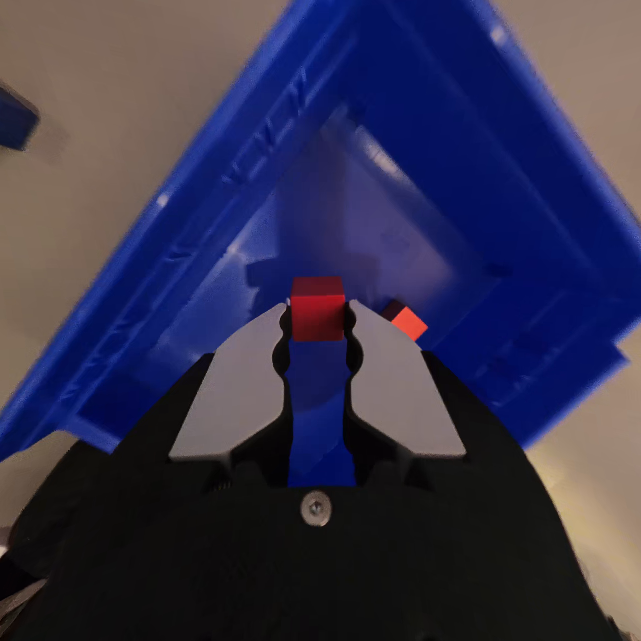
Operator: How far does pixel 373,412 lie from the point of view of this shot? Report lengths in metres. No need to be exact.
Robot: 0.07
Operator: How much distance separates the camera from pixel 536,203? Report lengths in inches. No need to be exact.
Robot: 5
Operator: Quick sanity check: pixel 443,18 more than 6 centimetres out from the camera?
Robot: Yes
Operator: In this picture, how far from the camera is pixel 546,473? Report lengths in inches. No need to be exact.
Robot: 12
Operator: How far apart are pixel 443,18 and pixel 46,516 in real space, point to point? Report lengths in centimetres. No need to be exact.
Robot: 42
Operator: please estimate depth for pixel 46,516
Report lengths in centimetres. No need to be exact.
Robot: 23
